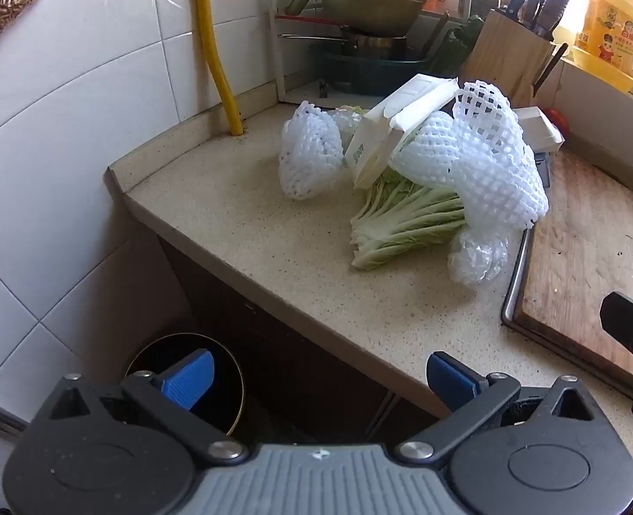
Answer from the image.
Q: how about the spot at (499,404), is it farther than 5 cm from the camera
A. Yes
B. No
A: A.
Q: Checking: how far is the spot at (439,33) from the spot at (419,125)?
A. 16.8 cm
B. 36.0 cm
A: B.
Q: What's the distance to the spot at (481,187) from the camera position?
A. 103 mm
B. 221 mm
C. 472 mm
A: B.
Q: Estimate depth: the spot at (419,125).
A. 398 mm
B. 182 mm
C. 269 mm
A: C.
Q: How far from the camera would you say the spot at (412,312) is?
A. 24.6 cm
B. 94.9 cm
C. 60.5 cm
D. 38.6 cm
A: A.
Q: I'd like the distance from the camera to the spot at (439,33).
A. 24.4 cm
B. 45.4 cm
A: B.
